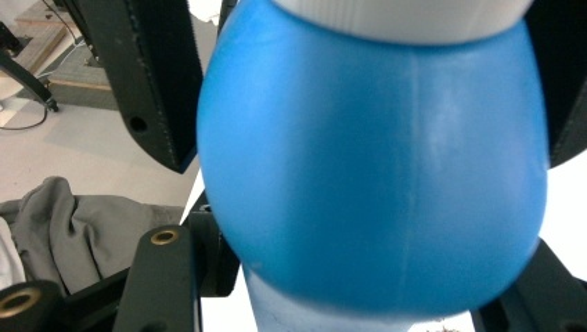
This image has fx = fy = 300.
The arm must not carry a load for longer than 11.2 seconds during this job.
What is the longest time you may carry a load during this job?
I may carry a load for at most 11.2 seconds.

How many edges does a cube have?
Twelve edges

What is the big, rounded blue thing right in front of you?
It looks like a plastic bottle with a white top.

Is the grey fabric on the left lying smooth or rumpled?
The grey fabric is rumpled, with visible folds.

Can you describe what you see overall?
A blue bottle with a white top fills the middle of my view, very close to the camera, with black gripper parts around it. On the left there is rumpled grey fabric, and behind it a pale floor with a dark cable. Bright white areas show on the right.

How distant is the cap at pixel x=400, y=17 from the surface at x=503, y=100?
Around 2.3 cm.

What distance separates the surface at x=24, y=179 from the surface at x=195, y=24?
Around 112.4 cm.

